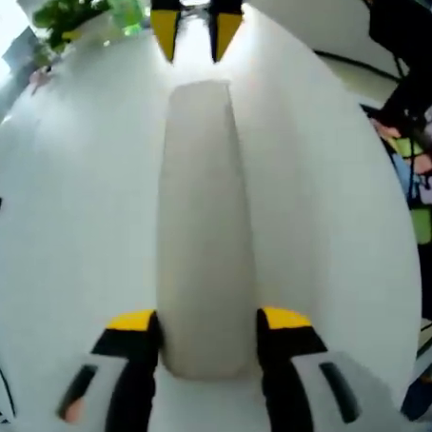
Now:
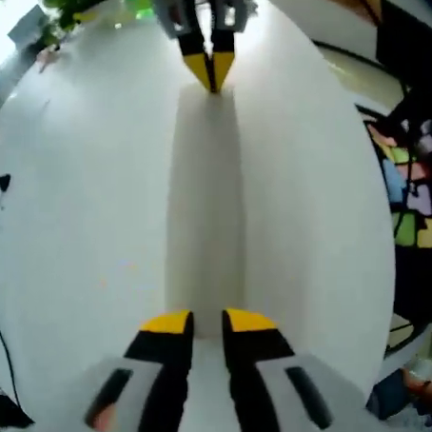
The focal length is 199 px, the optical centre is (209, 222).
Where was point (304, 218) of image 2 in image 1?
[318, 223]
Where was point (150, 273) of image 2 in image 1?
[146, 299]
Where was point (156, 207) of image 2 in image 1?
[149, 224]
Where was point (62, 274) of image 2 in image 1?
[54, 300]
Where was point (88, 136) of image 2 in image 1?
[79, 154]
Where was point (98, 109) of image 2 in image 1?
[89, 126]
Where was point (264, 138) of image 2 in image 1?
[264, 139]
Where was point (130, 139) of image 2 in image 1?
[121, 153]
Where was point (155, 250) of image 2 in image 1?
[150, 273]
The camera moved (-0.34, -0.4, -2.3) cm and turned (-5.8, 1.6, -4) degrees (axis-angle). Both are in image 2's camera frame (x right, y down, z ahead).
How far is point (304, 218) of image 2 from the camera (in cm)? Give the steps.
In image 1: (318, 223)
Lens distortion: too large to triangulate
Estimated depth ≈ 16.0 cm
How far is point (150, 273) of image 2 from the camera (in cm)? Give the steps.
In image 1: (146, 299)
Lens distortion: too large to triangulate
Estimated depth ≈ 16.2 cm
